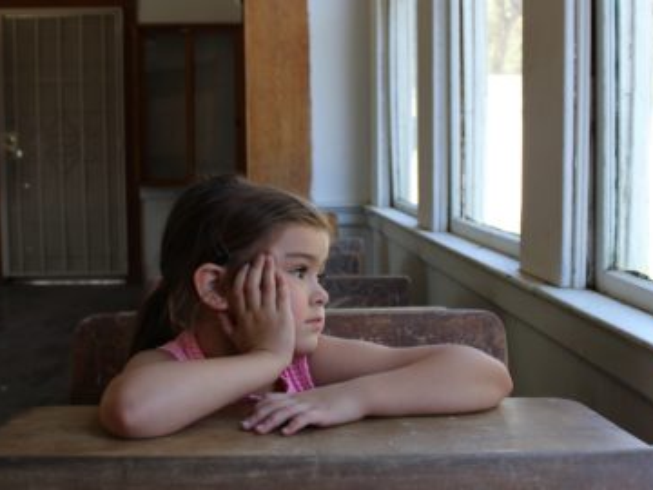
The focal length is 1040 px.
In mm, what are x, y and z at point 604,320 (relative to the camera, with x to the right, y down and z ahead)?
(431, 117, 1612)

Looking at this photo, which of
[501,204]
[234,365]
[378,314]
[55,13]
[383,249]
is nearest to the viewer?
[234,365]

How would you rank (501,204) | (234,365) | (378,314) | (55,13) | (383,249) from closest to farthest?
1. (234,365)
2. (378,314)
3. (501,204)
4. (383,249)
5. (55,13)

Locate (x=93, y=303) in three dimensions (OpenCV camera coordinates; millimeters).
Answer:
(-1746, 442, 7797)

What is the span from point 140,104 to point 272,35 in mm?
4489

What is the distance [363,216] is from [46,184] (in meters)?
4.79

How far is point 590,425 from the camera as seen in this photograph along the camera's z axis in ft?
3.72

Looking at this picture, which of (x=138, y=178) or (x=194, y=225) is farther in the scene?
(x=138, y=178)

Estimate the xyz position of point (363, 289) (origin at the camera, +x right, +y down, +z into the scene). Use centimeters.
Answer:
(9, 11, 259)

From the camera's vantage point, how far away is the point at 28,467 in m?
0.74

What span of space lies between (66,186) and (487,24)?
6.59 metres

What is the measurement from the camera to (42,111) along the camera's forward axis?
9008mm

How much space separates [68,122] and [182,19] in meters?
1.34

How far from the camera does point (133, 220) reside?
909cm

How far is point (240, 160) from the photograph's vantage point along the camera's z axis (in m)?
8.79

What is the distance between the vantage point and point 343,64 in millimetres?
5180

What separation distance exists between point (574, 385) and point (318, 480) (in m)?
1.21

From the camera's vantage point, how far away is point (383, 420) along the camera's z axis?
1.18m

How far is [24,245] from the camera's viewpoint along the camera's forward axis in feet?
30.2

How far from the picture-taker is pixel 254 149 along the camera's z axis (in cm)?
441

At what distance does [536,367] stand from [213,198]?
3.12 ft

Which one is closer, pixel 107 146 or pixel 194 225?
pixel 194 225

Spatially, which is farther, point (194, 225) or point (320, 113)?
point (320, 113)
